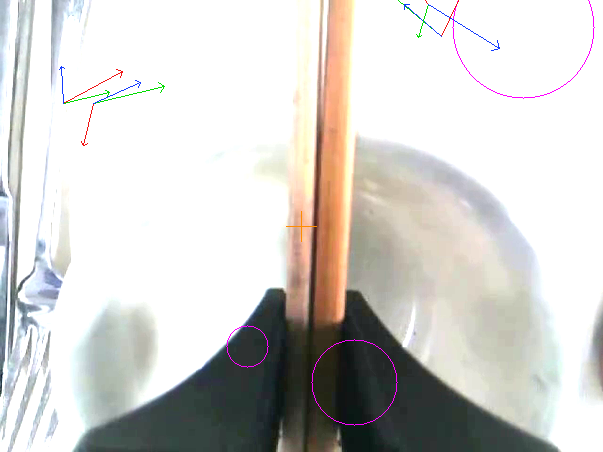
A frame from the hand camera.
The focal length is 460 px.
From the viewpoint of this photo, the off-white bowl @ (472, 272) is 14.5 cm away.
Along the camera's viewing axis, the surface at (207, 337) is 16.0 cm out.
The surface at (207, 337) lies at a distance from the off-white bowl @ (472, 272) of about 9.0 cm.
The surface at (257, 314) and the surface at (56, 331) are 5.2 cm apart.
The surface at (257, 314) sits 10.0 cm from the camera.
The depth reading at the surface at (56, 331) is 11.3 cm.
